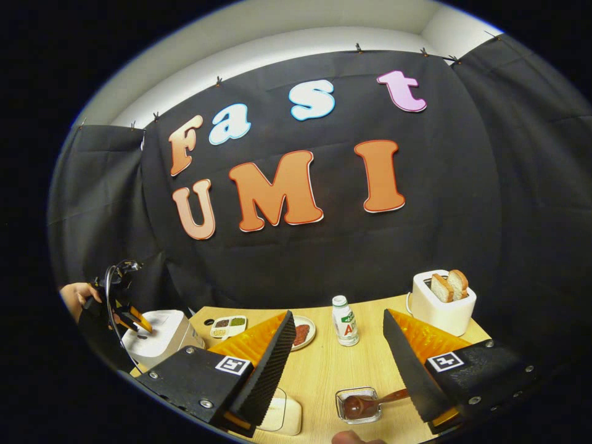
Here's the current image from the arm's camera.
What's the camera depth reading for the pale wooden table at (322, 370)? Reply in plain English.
Its depth is about 37.4 centimeters.

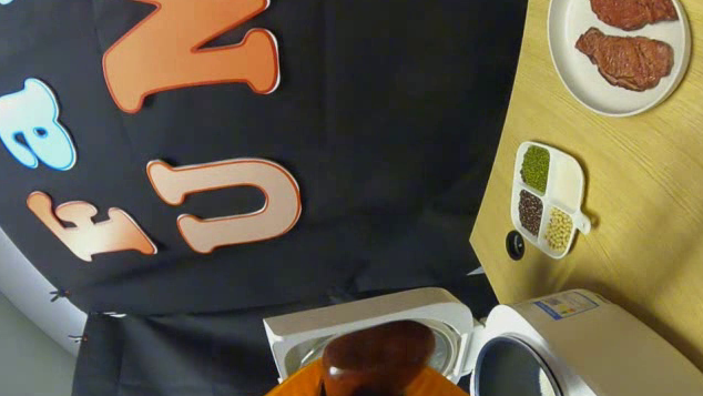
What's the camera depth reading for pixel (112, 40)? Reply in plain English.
Its depth is about 42.3 centimeters.

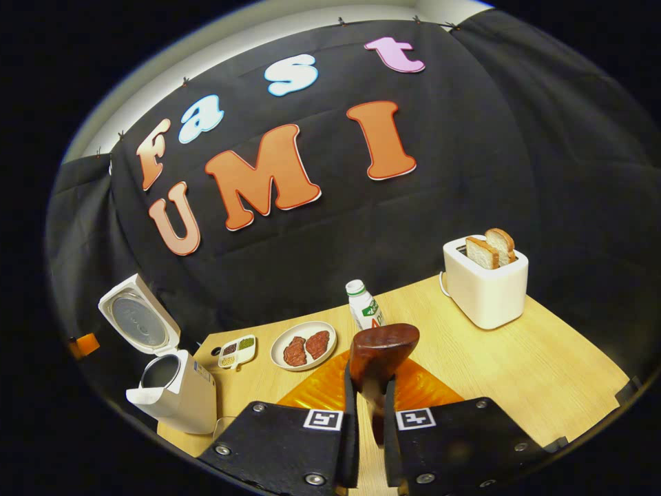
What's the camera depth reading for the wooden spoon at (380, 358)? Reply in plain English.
Its depth is about 8.2 centimeters.

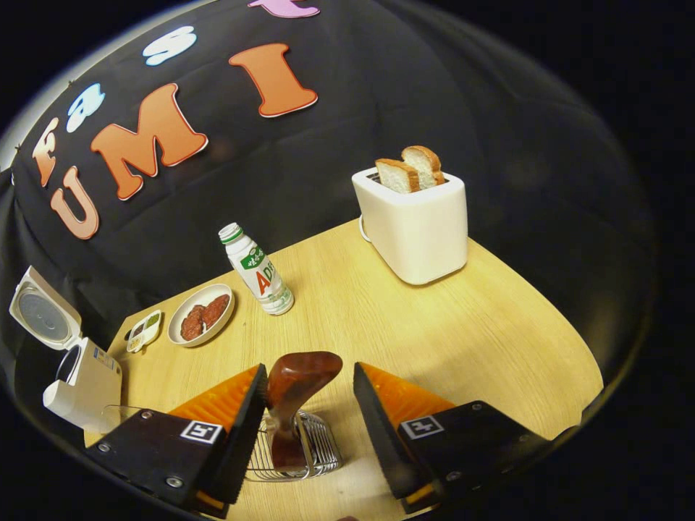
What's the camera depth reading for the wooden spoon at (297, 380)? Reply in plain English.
Its depth is about 9.1 centimeters.

